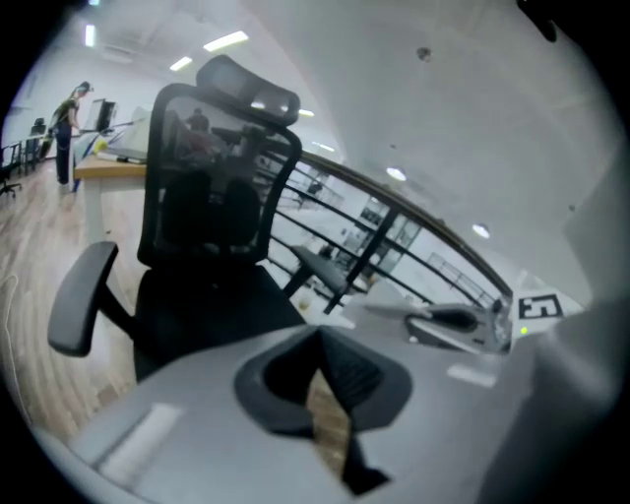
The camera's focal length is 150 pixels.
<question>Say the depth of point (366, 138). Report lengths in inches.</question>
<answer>About 140 inches.</answer>
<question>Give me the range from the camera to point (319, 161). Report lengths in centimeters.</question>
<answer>About 75 centimeters.</answer>
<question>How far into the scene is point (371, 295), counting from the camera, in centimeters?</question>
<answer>About 20 centimeters.</answer>
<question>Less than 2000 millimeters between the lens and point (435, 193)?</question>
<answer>No.</answer>
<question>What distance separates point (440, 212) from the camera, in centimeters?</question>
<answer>About 482 centimeters.</answer>
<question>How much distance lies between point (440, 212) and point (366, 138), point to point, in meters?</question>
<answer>About 4.13 meters.</answer>
